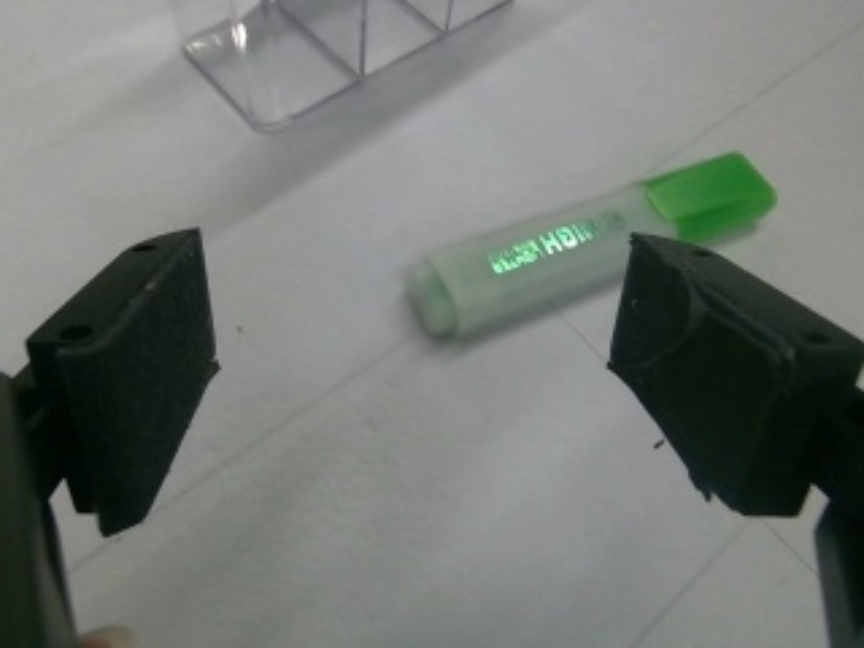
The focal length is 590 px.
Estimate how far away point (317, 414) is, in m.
0.157
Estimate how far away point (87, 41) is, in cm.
21.8
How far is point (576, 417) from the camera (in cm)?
16.0
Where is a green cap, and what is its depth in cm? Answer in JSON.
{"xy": [714, 195], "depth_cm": 18.0}
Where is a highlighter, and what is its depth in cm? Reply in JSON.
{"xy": [503, 274], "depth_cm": 16.5}
